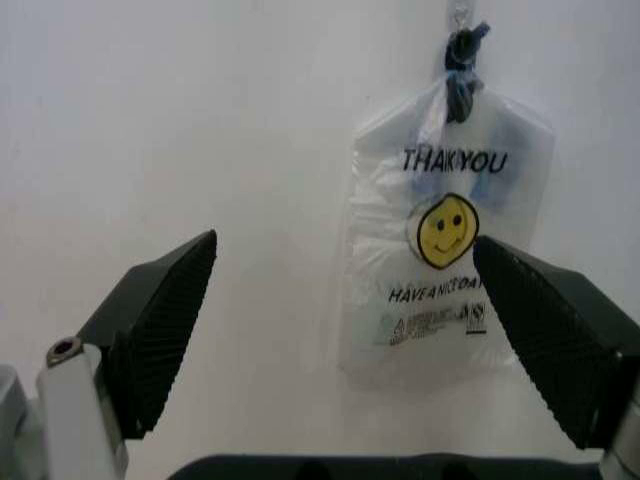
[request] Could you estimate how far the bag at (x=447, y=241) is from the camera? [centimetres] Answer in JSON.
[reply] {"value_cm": 49.4}
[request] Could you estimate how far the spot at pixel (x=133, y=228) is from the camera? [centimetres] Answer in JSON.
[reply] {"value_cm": 47.3}
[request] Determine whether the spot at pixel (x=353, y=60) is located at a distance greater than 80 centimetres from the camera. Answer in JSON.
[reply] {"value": false}
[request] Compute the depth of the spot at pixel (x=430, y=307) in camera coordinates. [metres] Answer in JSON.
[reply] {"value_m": 0.511}
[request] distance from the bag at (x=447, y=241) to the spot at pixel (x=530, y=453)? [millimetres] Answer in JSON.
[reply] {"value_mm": 394}
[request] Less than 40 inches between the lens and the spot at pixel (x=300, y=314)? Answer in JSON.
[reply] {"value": true}
